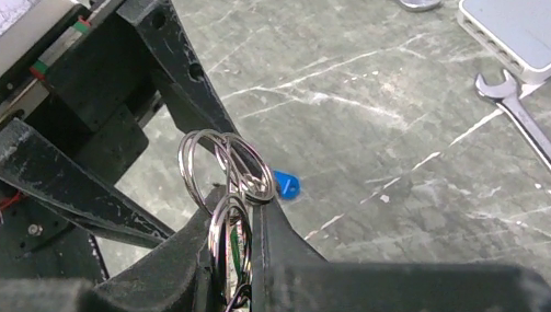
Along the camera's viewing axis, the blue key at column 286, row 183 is 43.7 cm out.
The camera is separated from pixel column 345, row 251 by 40.8 cm.
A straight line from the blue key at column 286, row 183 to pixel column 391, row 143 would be 10.2 cm long.
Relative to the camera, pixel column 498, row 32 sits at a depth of 42.8 cm.
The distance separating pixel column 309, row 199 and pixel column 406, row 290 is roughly 40.1 cm.
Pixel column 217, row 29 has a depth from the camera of 53.7 cm.
